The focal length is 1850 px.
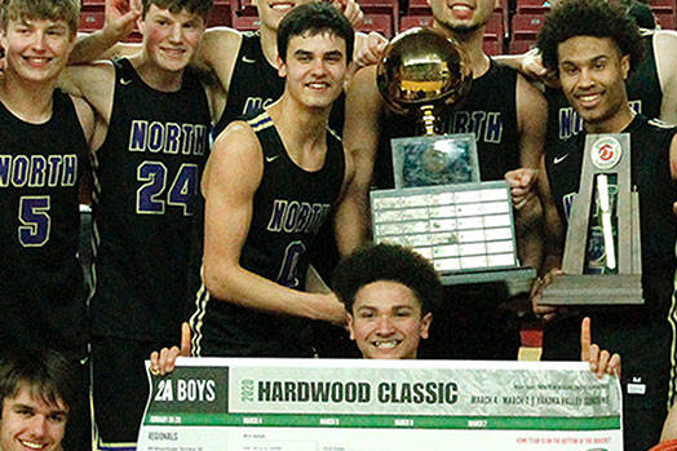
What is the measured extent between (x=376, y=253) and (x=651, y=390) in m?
0.86

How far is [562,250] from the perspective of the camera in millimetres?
5135

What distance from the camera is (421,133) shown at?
17.2 feet

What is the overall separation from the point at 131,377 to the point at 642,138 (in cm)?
161

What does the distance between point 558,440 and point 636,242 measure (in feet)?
1.93

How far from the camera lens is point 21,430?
480 centimetres

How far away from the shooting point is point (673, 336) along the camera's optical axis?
16.7ft

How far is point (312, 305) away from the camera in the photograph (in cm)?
498

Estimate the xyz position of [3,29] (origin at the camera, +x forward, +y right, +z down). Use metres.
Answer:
(5.23, -0.94, -0.55)

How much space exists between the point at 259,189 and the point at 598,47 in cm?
100

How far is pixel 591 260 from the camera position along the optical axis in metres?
4.93

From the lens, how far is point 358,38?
5249mm

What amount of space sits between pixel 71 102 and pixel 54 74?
5.9 inches

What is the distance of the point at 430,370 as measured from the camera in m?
4.68

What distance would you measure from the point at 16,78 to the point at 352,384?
4.54 feet

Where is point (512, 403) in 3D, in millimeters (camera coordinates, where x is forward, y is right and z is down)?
(4695, 443, 454)

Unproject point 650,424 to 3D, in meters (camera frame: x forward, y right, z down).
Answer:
(5.04, 0.86, 0.55)

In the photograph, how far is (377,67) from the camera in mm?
5267
